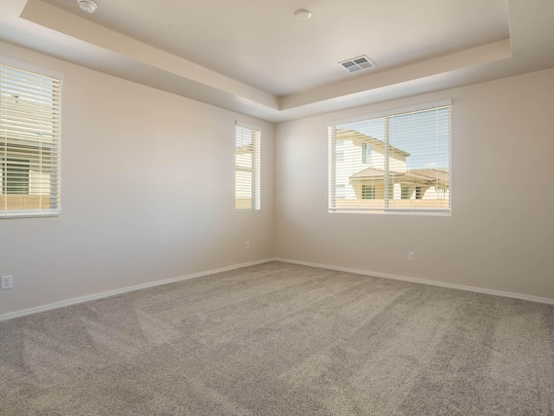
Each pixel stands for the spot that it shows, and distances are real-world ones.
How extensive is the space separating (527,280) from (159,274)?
449 cm

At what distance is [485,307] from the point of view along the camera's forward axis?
11.0ft

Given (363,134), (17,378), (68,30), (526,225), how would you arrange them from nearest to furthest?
(17,378), (68,30), (526,225), (363,134)

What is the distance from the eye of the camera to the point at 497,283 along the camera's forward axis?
3.81 meters

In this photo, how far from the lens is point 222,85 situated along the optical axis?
4.28m

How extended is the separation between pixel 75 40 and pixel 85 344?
8.72ft

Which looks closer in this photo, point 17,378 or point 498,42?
point 17,378

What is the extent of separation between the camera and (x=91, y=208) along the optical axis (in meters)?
3.65

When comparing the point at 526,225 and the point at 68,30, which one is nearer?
the point at 68,30

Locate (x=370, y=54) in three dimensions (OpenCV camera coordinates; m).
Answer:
(1.07, -1.75, 3.64)

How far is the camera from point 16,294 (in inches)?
123

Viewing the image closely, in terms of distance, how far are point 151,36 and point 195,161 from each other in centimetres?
179

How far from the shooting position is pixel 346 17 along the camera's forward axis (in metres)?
2.92

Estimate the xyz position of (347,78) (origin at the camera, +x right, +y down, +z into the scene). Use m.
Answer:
(0.95, -1.76, 4.34)

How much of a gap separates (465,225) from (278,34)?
317 centimetres

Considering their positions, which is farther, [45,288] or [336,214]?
[336,214]

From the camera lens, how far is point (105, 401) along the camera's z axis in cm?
179

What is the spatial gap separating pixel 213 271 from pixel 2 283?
99.8 inches

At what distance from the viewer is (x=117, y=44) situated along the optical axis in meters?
3.23

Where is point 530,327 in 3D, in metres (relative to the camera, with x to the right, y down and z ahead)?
(2.24, 1.06, 2.81)

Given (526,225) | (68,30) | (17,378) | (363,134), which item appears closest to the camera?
(17,378)

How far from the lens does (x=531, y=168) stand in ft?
11.7

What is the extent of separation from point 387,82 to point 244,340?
347 centimetres
